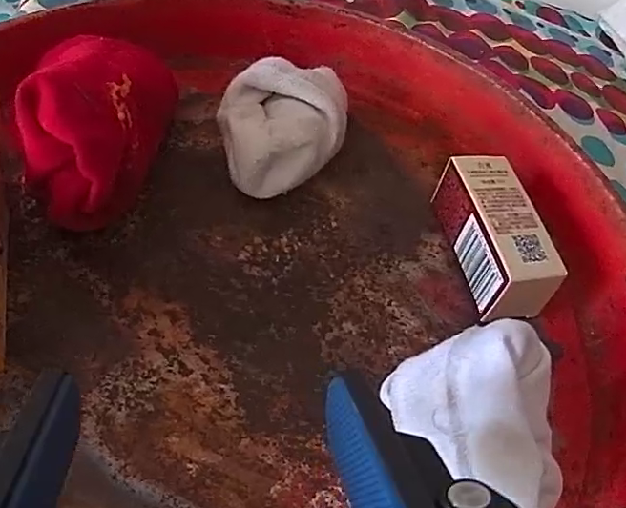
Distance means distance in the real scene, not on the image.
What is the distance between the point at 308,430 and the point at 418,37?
197 millimetres

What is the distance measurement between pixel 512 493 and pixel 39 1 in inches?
13.28

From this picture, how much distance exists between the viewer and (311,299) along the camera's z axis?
0.717ft

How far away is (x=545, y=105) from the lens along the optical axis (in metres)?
0.34

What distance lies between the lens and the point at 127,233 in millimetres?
217

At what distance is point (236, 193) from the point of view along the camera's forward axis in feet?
0.79

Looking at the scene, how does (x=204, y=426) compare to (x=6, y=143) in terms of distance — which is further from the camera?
(x=6, y=143)

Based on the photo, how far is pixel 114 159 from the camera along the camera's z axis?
0.17 m

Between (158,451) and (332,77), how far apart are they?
17.9 centimetres

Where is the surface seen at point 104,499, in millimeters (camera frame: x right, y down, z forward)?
(-59, 75, 157)

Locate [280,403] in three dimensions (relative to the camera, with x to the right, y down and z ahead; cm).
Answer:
(-1.0, 5.0, 19.1)

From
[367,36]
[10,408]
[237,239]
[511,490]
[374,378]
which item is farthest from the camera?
[367,36]

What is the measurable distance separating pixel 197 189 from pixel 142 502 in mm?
129

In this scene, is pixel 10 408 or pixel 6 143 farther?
pixel 6 143

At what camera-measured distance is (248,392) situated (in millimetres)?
190

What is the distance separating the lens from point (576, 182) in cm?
24.9

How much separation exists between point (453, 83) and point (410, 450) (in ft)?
0.74

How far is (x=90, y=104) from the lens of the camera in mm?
164

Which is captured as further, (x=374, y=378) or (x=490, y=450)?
(x=374, y=378)

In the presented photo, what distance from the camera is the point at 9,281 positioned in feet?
0.63

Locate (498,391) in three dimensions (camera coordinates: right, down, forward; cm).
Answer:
(5.0, 3.6, 14.9)

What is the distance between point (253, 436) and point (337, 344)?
47 mm

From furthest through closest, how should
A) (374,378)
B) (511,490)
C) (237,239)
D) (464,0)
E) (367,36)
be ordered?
1. (464,0)
2. (367,36)
3. (237,239)
4. (374,378)
5. (511,490)
